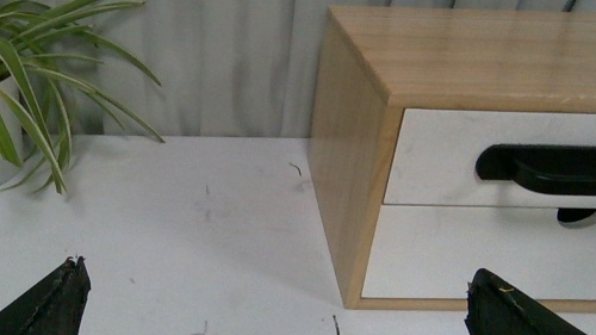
Measured at the fingertips, my distance to the handle is 31.5 cm.
